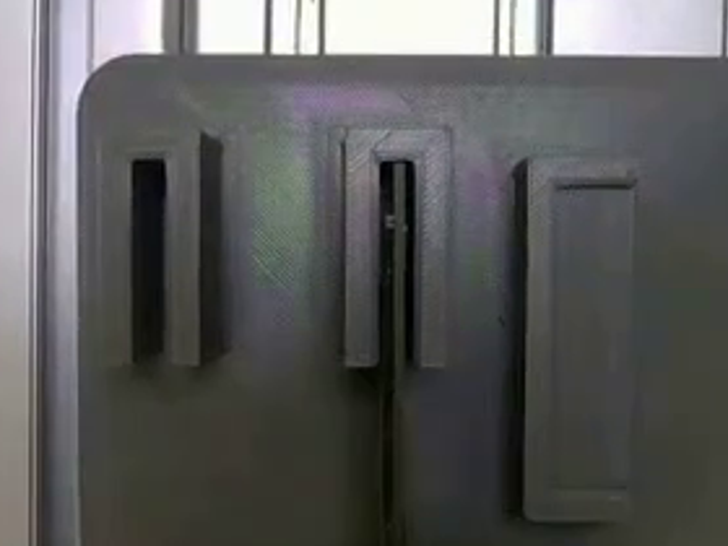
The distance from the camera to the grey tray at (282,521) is 17 cm.
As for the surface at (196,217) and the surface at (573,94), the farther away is the surface at (573,94).
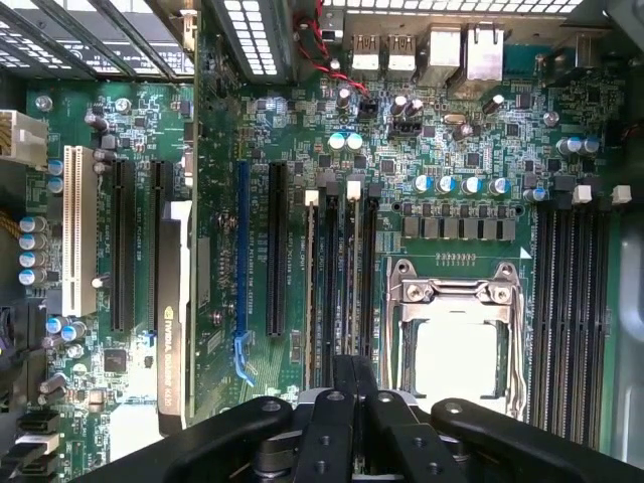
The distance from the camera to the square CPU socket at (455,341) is 21 cm.
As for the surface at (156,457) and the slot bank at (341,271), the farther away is the slot bank at (341,271).
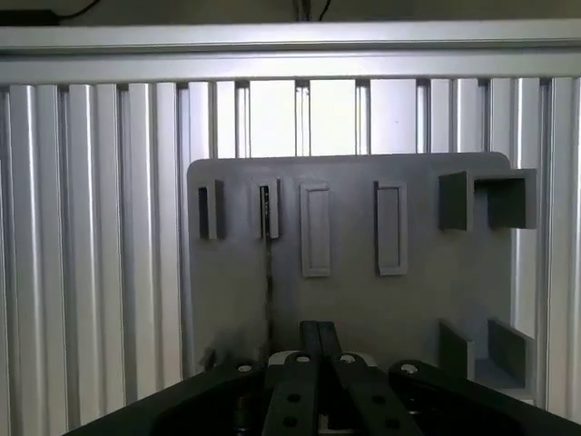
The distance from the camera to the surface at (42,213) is 24 cm.
